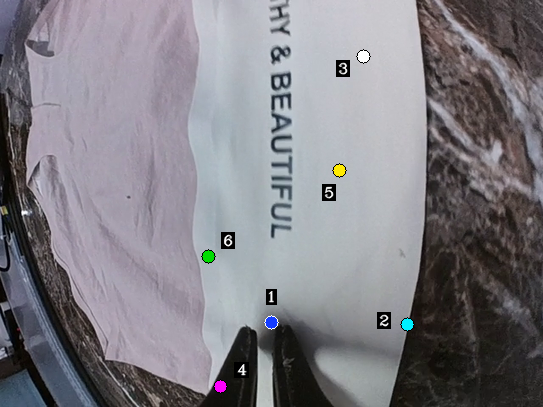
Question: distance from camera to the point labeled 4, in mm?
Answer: 64 mm

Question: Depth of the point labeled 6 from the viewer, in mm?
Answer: 106 mm

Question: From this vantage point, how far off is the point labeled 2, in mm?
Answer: 71 mm

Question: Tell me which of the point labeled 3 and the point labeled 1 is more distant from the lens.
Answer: The point labeled 1

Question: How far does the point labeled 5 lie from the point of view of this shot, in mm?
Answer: 75 mm

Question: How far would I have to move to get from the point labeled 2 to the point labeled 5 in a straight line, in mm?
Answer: 48 mm

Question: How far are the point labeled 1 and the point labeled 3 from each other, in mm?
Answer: 88 mm

